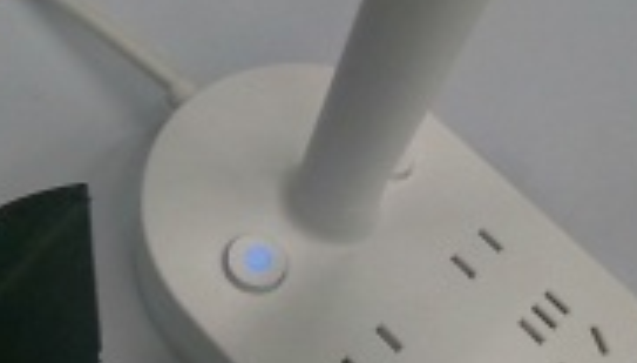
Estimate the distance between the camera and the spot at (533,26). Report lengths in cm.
31.2 centimeters
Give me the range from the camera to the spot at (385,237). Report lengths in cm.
20.5 centimeters
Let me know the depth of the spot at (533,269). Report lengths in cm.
21.1 centimeters
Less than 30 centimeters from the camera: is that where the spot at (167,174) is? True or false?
true
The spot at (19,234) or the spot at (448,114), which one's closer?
the spot at (19,234)
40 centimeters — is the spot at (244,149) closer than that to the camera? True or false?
true
